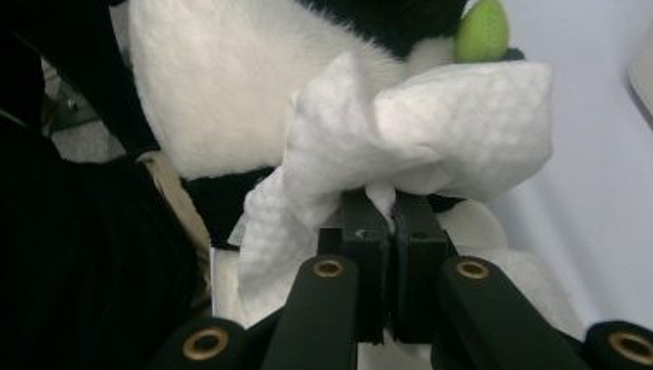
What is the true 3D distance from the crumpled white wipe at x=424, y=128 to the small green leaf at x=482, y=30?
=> Roughly 1.2 inches.
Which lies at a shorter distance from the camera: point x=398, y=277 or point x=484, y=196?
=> Looks like point x=398, y=277.
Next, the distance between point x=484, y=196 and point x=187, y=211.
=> I'd say 13.9 inches.
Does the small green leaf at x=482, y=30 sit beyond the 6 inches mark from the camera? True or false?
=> false
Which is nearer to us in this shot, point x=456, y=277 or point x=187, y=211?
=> Going with point x=456, y=277.
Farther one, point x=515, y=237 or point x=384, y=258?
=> Point x=515, y=237 is the farther one.
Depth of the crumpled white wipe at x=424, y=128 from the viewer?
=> Roughly 3.3 inches from the viewpoint.
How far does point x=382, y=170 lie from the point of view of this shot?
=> 3.6 inches or so.
